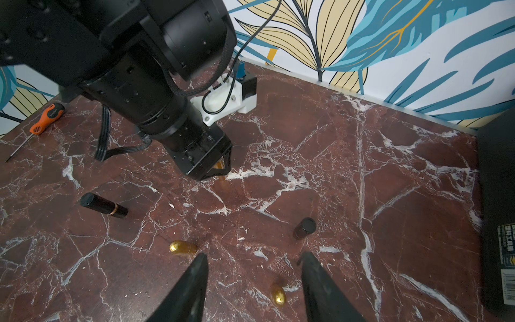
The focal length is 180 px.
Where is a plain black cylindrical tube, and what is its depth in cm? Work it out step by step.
Location: (92, 200)
Opposite edges: (81, 197), (127, 213)
Size in pixels = √((127 − 81)² + (213 − 197)²) = 49 px
Real size ≈ 7.8 cm
Distance from the camera = focal length × real size ÷ size in pixels = 180 × 7.8 ÷ 49 = 28.7 cm
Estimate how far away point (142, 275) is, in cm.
29.1
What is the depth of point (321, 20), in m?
0.40
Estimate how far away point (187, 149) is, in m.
0.22
